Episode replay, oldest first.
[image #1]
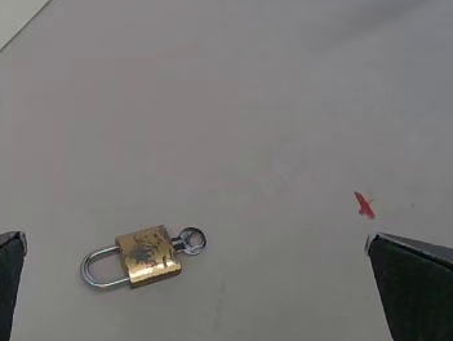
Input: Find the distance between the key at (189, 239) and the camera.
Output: About 22.8 cm.
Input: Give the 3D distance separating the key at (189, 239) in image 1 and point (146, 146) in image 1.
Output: About 5.7 cm.
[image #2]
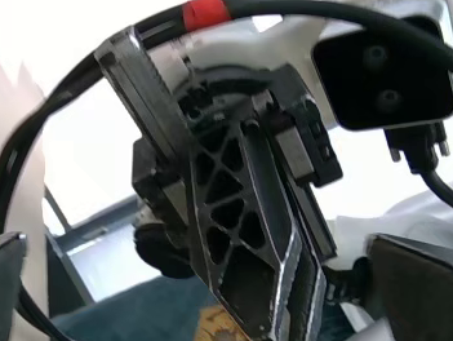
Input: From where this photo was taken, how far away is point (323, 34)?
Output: About 17.8 cm.
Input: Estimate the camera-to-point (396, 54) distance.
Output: About 17.5 cm.
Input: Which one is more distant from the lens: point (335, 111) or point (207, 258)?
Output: Point (335, 111).
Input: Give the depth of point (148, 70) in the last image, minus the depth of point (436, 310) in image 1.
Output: 6.8 cm.
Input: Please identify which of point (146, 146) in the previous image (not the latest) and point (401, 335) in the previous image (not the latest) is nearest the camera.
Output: Point (401, 335) in the previous image (not the latest).
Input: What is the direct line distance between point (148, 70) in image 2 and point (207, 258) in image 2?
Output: About 6.0 cm.
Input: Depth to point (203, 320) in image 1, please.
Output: About 20.5 cm.
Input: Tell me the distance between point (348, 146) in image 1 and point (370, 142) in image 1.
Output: About 1.4 cm.
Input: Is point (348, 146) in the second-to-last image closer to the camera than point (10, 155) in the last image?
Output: No.
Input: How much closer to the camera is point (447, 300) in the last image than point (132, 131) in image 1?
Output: 17.9 cm.
